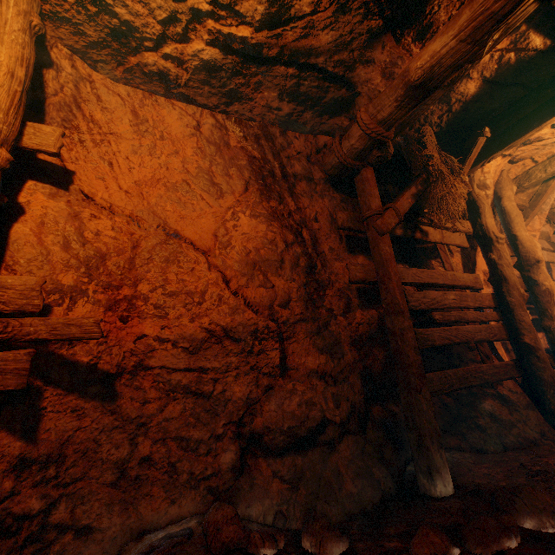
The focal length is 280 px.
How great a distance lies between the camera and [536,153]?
17.0 feet

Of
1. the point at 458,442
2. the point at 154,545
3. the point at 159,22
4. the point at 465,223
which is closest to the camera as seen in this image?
the point at 154,545

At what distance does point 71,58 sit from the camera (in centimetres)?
282

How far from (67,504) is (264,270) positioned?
2447 millimetres

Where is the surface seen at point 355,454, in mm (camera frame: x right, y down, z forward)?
(804, 1816, 2842)

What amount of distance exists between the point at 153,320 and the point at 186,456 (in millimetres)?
1240

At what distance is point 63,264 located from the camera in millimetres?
2242

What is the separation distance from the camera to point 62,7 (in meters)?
2.44

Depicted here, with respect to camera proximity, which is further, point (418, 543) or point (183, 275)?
point (183, 275)

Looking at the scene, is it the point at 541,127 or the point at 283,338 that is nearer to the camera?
the point at 283,338

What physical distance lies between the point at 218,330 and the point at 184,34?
297 cm

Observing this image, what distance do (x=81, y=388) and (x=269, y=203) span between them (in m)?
2.70

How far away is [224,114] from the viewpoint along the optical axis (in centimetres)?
369

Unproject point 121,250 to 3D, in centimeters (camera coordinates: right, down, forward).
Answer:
(-148, -26, 264)

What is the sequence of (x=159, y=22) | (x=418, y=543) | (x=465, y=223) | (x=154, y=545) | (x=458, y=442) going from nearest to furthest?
(x=418, y=543), (x=154, y=545), (x=159, y=22), (x=458, y=442), (x=465, y=223)

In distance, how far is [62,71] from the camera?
2.77 meters

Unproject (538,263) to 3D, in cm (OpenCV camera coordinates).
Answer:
(457, -25, 486)

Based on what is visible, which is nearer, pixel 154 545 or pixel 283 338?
pixel 154 545

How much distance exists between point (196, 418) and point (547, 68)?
18.7ft

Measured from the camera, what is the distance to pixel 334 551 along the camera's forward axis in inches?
77.9

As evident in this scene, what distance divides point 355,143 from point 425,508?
376 centimetres

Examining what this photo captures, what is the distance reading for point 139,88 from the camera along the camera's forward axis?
3256 millimetres

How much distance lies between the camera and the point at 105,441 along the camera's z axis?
7.22ft
